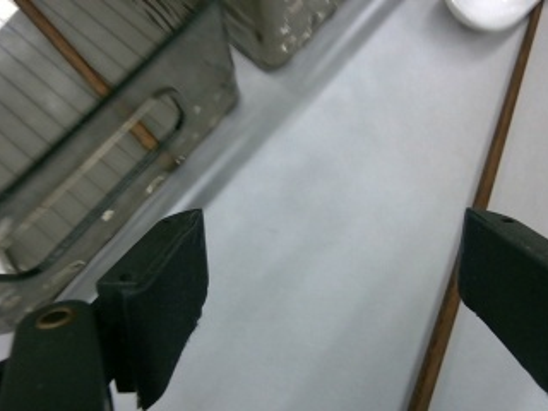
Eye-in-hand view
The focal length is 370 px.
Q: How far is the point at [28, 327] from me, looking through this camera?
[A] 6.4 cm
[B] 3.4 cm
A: A
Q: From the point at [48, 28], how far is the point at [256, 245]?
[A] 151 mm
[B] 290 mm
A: A
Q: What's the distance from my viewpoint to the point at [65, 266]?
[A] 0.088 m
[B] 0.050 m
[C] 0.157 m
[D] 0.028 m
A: C
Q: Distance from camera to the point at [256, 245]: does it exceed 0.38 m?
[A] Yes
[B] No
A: B
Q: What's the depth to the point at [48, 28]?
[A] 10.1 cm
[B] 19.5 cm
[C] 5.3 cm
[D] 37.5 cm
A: B
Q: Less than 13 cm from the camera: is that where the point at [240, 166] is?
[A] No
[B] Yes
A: A
